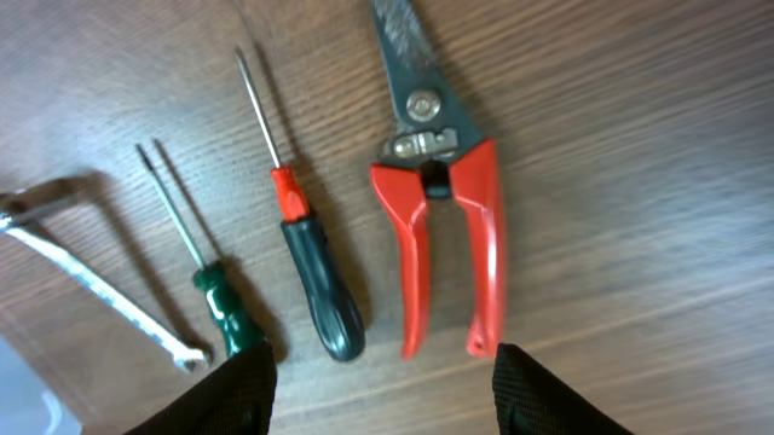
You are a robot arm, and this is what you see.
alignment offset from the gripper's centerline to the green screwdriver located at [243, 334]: Left: 7.1 centimeters, down: 6.5 centimeters.
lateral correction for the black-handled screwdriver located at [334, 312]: Left.
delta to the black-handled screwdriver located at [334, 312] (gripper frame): Left: 2.3 centimeters, down: 4.3 centimeters, forward: 7.3 centimeters.
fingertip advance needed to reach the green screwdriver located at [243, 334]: 8.3 centimeters.
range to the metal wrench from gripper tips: 18.4 centimeters.
